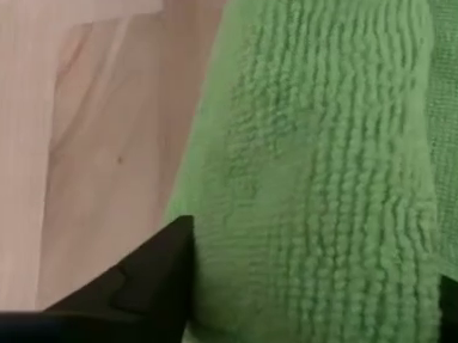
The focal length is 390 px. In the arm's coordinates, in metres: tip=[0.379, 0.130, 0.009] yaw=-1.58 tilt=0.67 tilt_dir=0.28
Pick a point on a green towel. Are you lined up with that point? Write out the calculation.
Green towel: pixel (323, 233)
Where the gripper would land if it went straight down: (260, 230)
Gap right in the image ≈ 0.016 m
Gap up in the image ≈ -0.005 m
Image right, in the arm's axes = (cos(yaw), sin(yaw)) = (cos(-1.58), sin(-1.58)) = (-0.009, -1.000)
Image up, in the arm's axes = (-sin(yaw), cos(yaw)) = (1.000, -0.009)
Move = gap right × image right + gap up × image up = 0.016 × (-0.009, -1.000) + (-0.005) × (1.000, -0.009) = (-0.005, -0.016) m
New position = tip + move = (0.379, 0.130) + (-0.005, -0.016) = (0.374, 0.114) m
Distance to move = √((-0.005)² + (-0.016)²) = 0.017 m
Lined up (within 0.02 m)? 0.017 < 0.02, so yes
